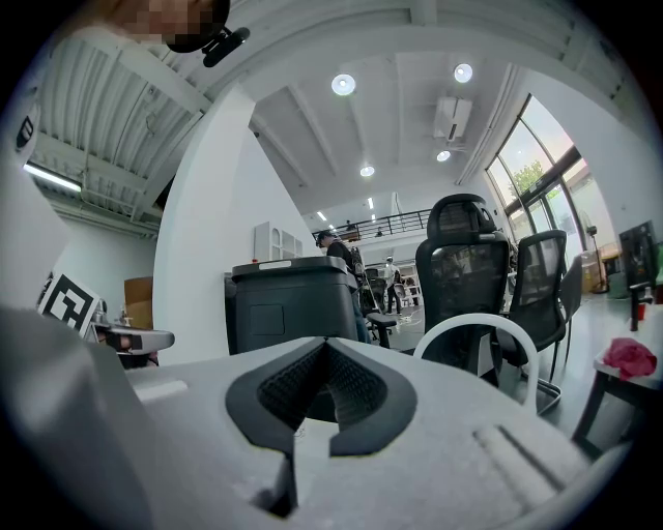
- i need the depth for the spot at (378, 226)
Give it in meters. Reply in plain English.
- It's roughly 5.55 m from the lens.
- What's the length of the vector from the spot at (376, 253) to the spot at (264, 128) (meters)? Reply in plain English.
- Around 5.27 m, point to point.
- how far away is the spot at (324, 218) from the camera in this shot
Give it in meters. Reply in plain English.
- The depth is 6.07 m.
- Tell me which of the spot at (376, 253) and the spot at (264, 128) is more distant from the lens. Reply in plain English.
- The farther one is the spot at (376, 253).
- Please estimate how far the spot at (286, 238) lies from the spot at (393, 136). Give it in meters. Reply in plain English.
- I'd say 4.45 m.
